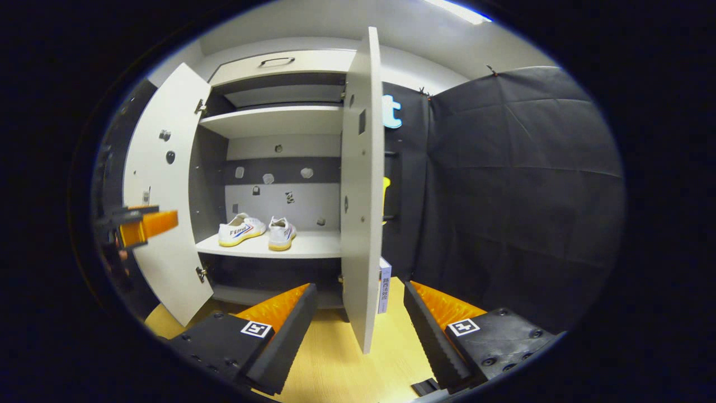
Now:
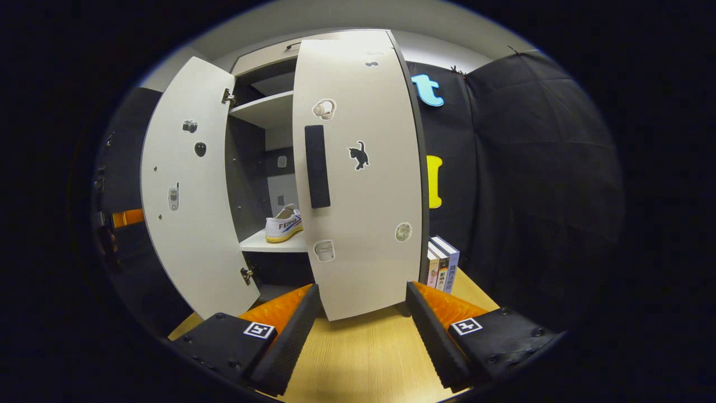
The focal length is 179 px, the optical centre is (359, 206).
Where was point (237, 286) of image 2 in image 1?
[193, 284]
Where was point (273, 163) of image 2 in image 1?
[231, 173]
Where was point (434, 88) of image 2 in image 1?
[395, 110]
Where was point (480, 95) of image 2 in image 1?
[440, 118]
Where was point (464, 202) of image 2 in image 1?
[409, 221]
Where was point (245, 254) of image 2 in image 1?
[200, 255]
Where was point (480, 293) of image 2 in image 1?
hidden
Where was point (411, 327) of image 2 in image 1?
[347, 333]
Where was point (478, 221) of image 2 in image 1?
[423, 238]
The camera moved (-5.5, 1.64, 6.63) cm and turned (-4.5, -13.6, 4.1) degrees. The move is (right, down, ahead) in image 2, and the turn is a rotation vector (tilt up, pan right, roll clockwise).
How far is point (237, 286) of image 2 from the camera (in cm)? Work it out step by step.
In image 1: (193, 284)
Lens distortion: too large to triangulate
Depth ≈ 34.6 cm
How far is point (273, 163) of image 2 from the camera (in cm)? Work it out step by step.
In image 1: (231, 173)
Lens distortion: too large to triangulate
Depth ≈ 61.5 cm
